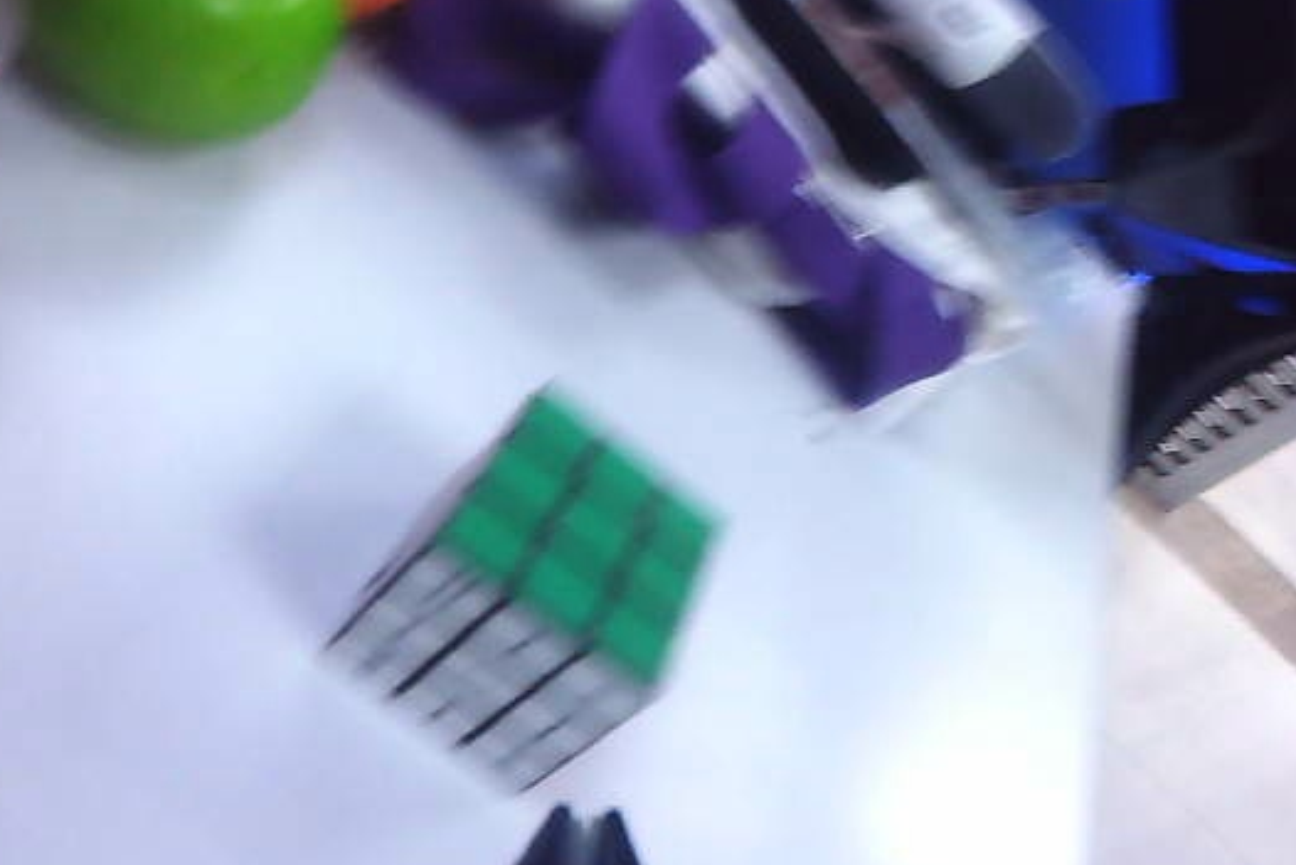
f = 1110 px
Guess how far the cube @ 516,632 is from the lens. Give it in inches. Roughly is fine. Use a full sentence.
The depth of the cube @ 516,632 is 9in.
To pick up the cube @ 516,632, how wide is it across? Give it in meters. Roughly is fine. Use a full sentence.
The real-world width of the cube @ 516,632 is close to 0.06m.
